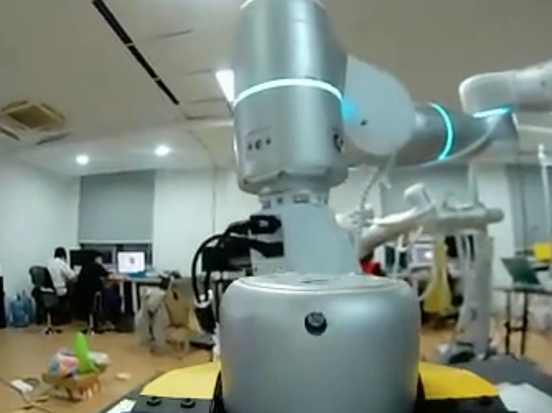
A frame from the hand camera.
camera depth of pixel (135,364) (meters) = 2.85
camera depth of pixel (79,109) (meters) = 3.37
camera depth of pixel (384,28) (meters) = 2.30
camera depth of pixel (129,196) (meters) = 4.94
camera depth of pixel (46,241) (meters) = 4.49
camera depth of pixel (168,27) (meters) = 2.26
